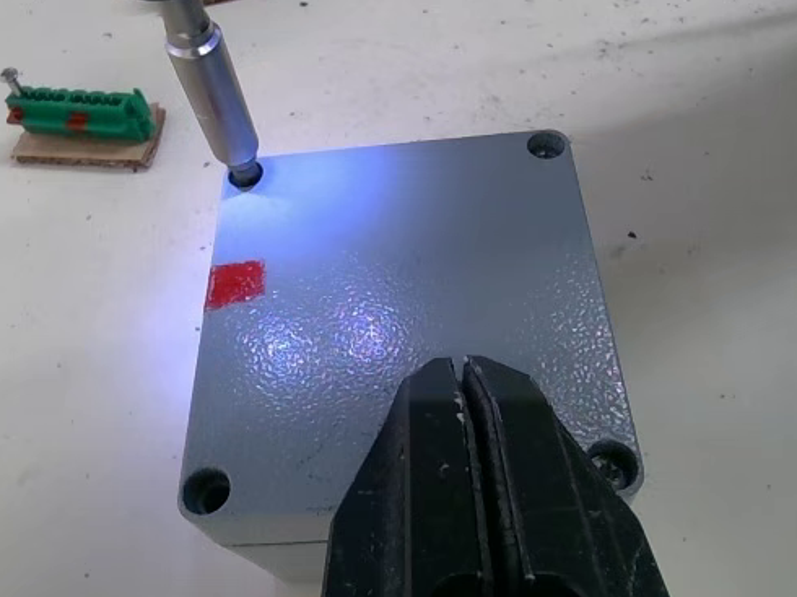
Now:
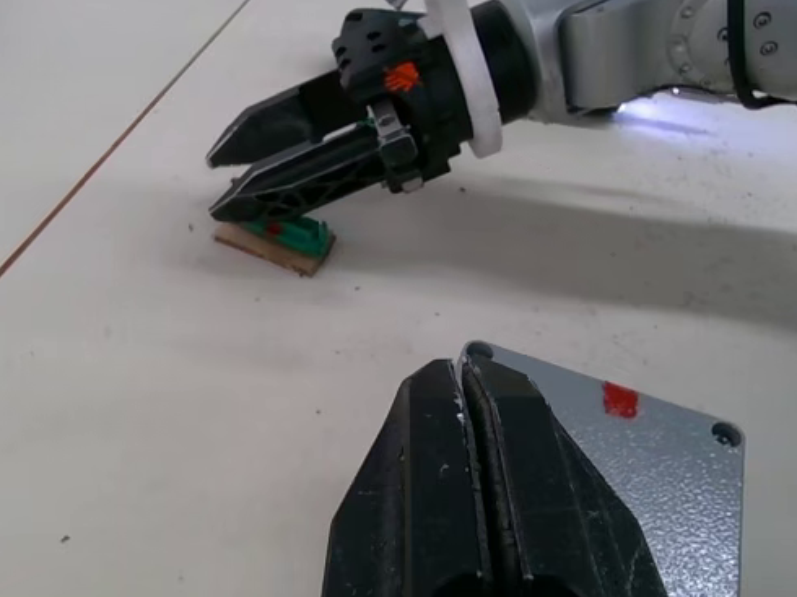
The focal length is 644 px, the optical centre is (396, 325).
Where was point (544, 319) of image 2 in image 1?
[438, 129]
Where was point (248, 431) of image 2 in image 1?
[118, 378]
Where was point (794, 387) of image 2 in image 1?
[750, 117]
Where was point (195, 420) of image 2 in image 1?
[53, 385]
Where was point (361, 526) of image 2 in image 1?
on the gripper
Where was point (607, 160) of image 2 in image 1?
out of view
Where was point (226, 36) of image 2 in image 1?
out of view
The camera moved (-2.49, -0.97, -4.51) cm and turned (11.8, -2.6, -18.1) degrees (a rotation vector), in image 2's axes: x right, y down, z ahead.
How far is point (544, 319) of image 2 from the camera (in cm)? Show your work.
Match in image 1: (438, 129)
Lens distortion: small
Without the rotation = (438, 129) rotated by (-11.8, 2.6, 18.1) degrees = (502, 291)
Disparity in x = 502 − 544 = -42 px
Pixels from centre = 502 − 396 = 106 px
Depth = (focal length × move right − pixels from centre × move ahead) / disparity = (644 × (-2.49) − 106 × (-4.51)) / (-42) = (-1603.56 − (-478.06)) / (-42) = -1125.5 / (-42) = 26.8 cm
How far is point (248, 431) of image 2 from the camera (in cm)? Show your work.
Match in image 1: (118, 378)
Lens distortion: small
Without the rotation = (118, 378) rotated by (-11.8, 2.6, 18.1) degrees = (122, 424)
Disparity in x = 122 − 248 = -126 px
Pixels from centre = 122 − 396 = -274 px
Depth = (focal length × move right − pixels from centre × move ahead) / disparity = (644 × (-2.49) − (-274) × (-4.51)) / (-126) = (-1603.56 − 1235.74) / (-126) = -2839.3 / (-126) = 22.5 cm
